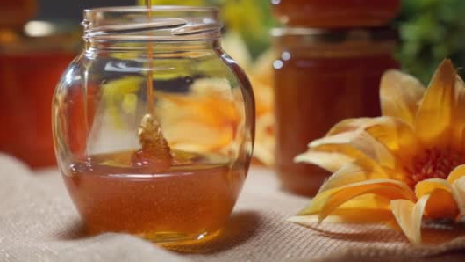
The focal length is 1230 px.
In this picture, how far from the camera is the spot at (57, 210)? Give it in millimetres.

~596 mm.

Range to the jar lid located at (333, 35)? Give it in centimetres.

~62.4 cm.

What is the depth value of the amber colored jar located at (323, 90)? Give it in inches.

~24.7 in.

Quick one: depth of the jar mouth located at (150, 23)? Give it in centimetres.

~54.0 cm.

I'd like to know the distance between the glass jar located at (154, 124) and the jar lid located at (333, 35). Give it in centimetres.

~12.2 cm.

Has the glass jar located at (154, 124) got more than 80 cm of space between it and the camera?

No.

